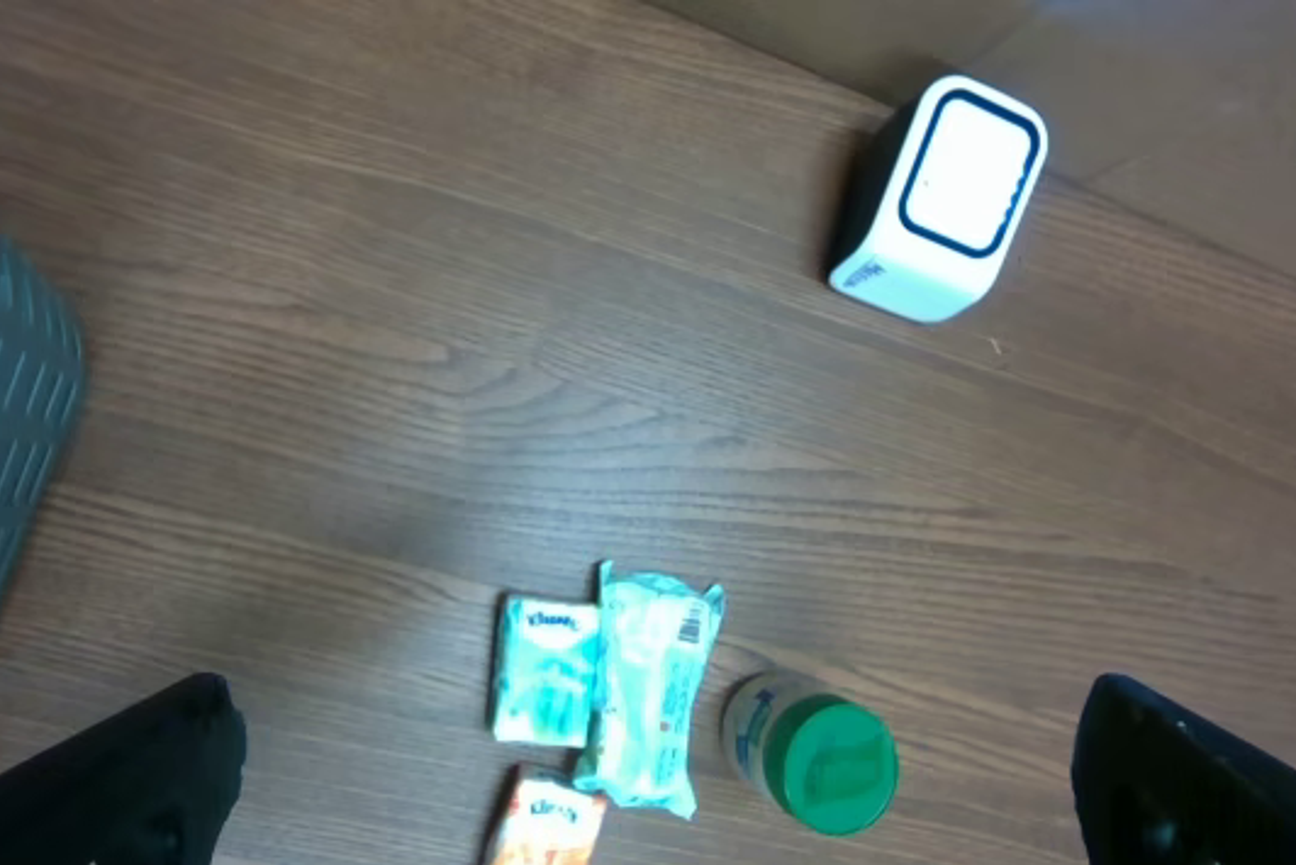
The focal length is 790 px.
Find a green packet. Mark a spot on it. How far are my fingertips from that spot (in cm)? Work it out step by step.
Where the fingertips would meet: pixel (616, 720), depth ≈ 9.5 cm
Green packet: pixel (661, 620), depth ≈ 44.4 cm
Ahead = object depth - fingertip depth = 44.4 - 9.5 = 34.9 cm
Right of the fingertips ≈ 2.1 cm
Down from the fingertips ≈ 6.7 cm
Straight-line distance = sqrt(ahead^2 + right^2 + down^2) = sqrt(34.9^2 + 2.1^2 + 6.7^2) = 35.6 cm
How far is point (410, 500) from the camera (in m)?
0.436
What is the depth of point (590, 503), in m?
0.462
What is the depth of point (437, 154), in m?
0.458
